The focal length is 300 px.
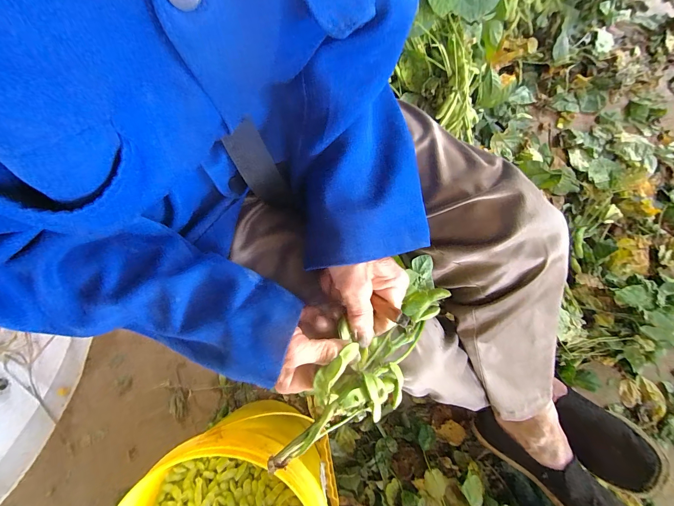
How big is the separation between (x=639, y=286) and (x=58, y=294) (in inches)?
31.44

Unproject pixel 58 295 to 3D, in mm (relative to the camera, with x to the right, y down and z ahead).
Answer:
(-220, 33, 240)

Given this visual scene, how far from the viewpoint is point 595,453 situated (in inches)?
17.20

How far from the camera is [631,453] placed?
0.41m

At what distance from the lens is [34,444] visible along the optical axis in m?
0.56

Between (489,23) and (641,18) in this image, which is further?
(641,18)

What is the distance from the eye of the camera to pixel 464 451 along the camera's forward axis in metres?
0.57

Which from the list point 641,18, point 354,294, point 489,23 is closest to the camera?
point 354,294

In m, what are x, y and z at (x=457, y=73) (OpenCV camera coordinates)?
(0.203, -0.303, 0.511)

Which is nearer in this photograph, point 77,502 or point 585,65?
point 77,502

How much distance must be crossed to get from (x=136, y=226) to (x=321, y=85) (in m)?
0.20

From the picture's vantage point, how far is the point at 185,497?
0.41 m

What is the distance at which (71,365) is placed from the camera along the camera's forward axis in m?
0.61

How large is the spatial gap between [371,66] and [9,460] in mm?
863

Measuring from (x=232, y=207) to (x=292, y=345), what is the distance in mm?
149

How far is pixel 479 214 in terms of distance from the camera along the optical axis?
302mm

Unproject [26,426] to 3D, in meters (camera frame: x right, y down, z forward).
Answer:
(-0.584, 0.326, 0.571)

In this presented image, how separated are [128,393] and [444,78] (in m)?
0.84

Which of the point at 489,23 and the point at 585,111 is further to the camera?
the point at 585,111

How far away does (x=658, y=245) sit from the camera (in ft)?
2.12

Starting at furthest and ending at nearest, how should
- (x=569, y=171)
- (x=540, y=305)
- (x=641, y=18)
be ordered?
(x=641, y=18)
(x=569, y=171)
(x=540, y=305)

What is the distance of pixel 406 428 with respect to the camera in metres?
0.57

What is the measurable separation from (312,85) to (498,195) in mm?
197
